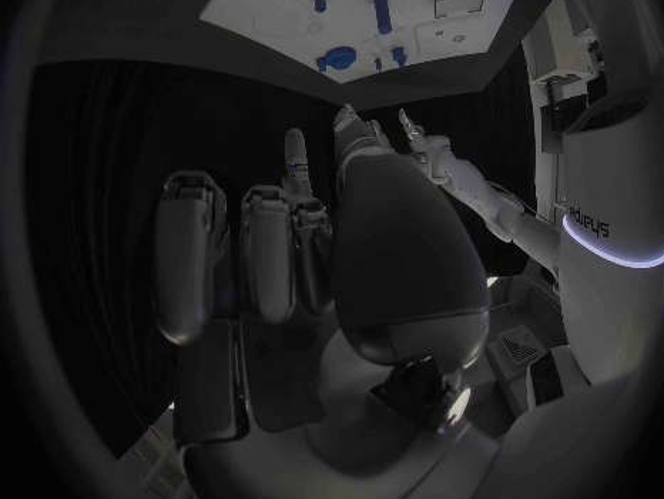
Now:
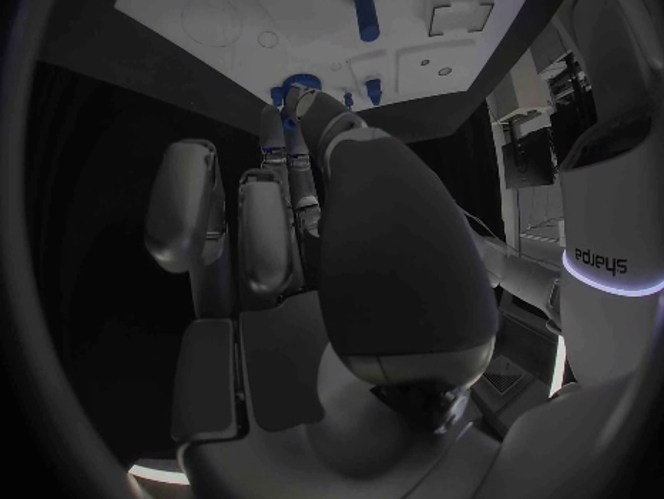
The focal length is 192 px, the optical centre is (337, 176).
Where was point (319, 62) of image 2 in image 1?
[354, 38]
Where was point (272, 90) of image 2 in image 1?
[318, 59]
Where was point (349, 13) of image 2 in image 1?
[372, 10]
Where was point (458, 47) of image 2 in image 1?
[465, 21]
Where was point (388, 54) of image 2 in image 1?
[407, 29]
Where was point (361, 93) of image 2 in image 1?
[388, 57]
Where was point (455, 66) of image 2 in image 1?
[467, 34]
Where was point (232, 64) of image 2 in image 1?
[288, 46]
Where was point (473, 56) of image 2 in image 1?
[483, 26]
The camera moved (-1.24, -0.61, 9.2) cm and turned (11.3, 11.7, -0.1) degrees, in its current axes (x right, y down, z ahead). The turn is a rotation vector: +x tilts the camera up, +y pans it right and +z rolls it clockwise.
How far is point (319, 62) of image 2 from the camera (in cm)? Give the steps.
Match in image 1: (354, 38)
Lens distortion: too large to triangulate
Depth by eye ≈ 23.4 cm
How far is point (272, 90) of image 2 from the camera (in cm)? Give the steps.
Match in image 1: (318, 59)
Lens distortion: too large to triangulate
Depth by eye ≈ 26.8 cm
